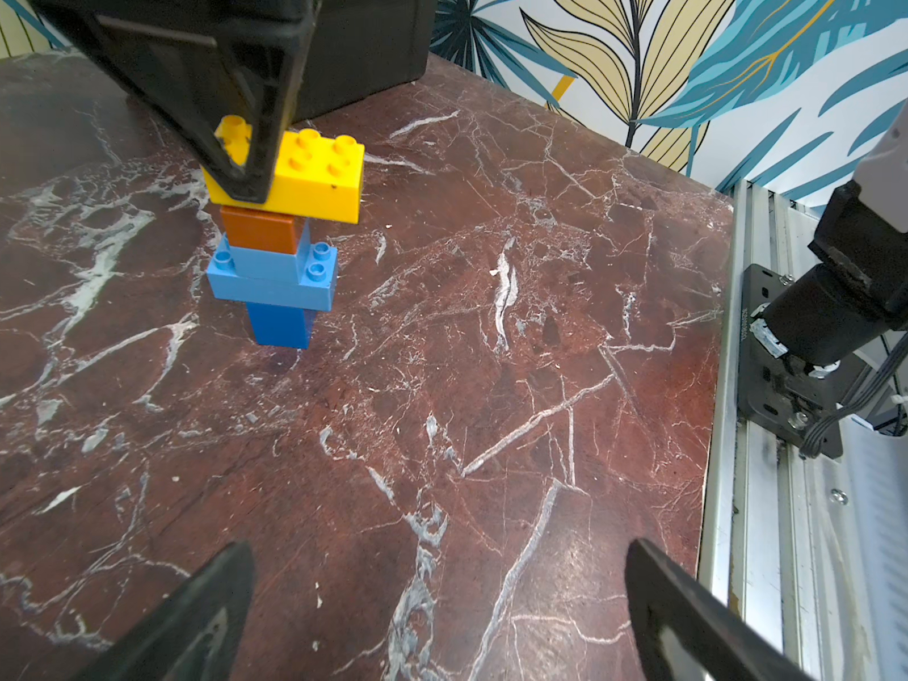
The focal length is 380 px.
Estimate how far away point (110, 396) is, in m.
0.21
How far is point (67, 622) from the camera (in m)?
0.16
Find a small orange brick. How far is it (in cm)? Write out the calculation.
Location: (261, 230)
Opposite edges: (224, 225), (300, 236)
Size in pixels = sqrt((300 - 224)**2 + (236 - 225)**2) = 77 px
Actual size ~ 3.5 cm
Depth = focal length * actual size / size in pixels = 380 * 3.5 / 77 = 17.3 cm
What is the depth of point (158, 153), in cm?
33.6
